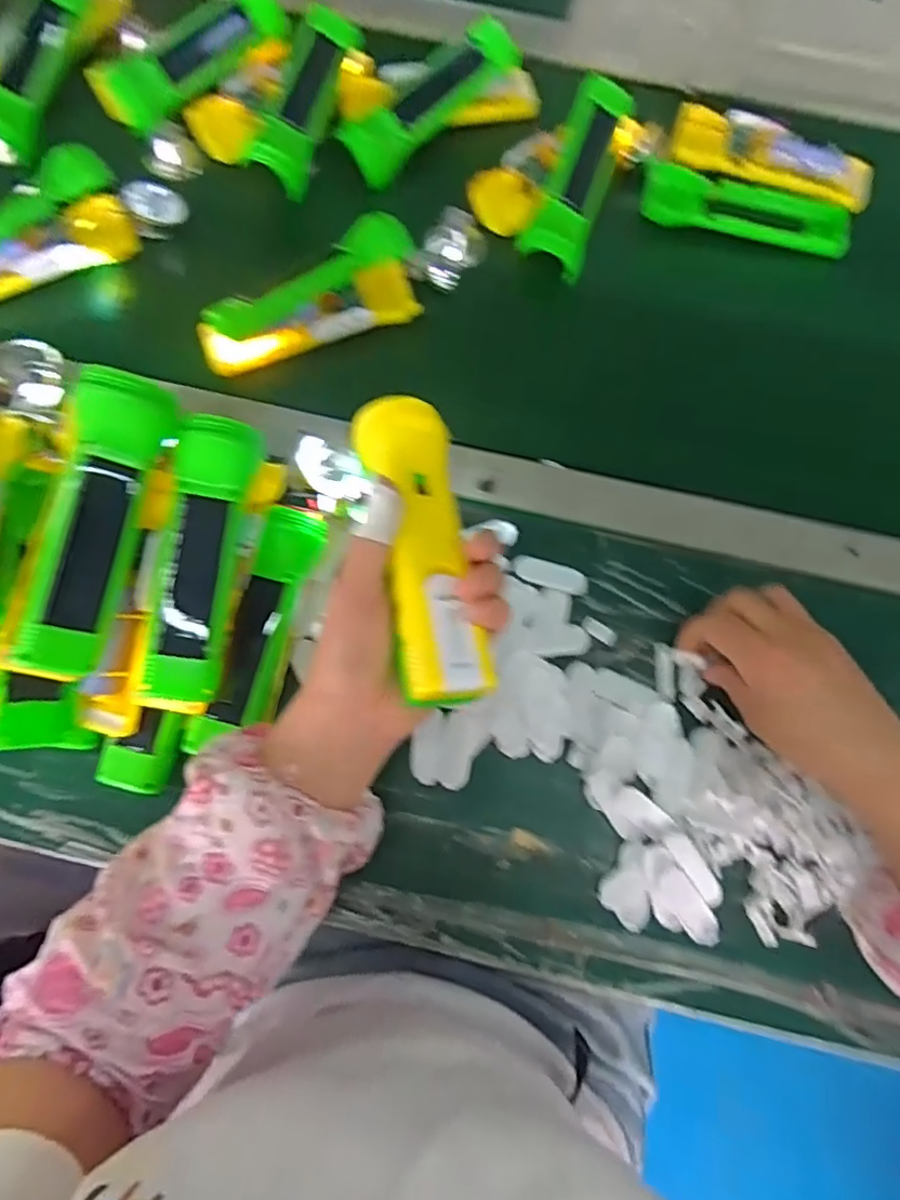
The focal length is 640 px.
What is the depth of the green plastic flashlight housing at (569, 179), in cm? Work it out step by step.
Edge pixels: (619, 85), (549, 256)
Actual size ≈ 15.1 cm
Size in the image = √((619 − 549)² + (256 − 85)²) = 185 px
Distance from the camera = focal length × actual size ÷ size in the image = 640 × 15.1 ÷ 185 = 52.2 cm
